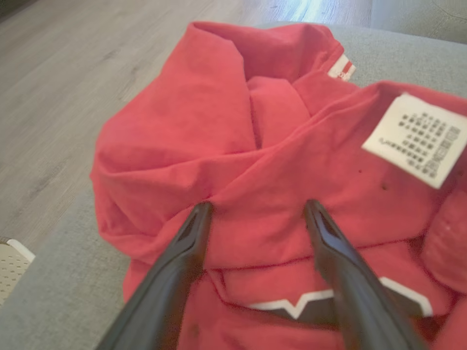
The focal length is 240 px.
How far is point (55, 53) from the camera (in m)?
0.947
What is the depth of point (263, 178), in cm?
9.2
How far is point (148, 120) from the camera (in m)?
0.109
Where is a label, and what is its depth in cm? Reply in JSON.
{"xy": [419, 139], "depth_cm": 7.4}
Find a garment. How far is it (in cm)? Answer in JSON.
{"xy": [261, 162], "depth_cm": 9.1}
